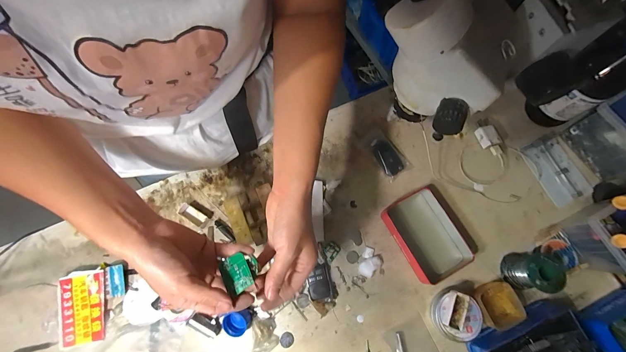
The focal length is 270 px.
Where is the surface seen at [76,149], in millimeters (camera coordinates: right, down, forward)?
(-224, -25, 251)

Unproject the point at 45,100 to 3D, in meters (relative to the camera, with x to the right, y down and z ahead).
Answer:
(-0.182, -0.052, 0.180)

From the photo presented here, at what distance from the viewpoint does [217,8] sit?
0.526ft

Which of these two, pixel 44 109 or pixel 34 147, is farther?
pixel 34 147

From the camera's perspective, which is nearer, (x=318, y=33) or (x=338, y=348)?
(x=318, y=33)

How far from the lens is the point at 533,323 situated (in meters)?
0.36

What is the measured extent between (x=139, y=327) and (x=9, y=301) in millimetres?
203

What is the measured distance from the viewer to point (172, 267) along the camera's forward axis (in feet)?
0.80

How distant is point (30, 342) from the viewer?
0.37 metres

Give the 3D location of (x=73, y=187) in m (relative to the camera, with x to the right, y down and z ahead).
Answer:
(-0.214, 0.010, 0.237)

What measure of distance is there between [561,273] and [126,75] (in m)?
0.55

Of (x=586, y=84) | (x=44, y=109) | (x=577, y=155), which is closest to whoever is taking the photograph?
(x=44, y=109)

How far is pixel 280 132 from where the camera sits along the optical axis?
282mm

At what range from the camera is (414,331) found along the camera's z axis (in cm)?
39.1

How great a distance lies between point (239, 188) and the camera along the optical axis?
45.3cm

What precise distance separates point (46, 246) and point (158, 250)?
324mm

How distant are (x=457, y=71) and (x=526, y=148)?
0.34 metres

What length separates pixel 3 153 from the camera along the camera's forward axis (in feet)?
0.72

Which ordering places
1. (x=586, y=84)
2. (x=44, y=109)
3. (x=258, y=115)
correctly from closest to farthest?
1. (x=44, y=109)
2. (x=258, y=115)
3. (x=586, y=84)

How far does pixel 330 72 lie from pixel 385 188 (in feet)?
0.81

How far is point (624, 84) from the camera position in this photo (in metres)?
0.38

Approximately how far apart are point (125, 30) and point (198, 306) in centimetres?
24.5
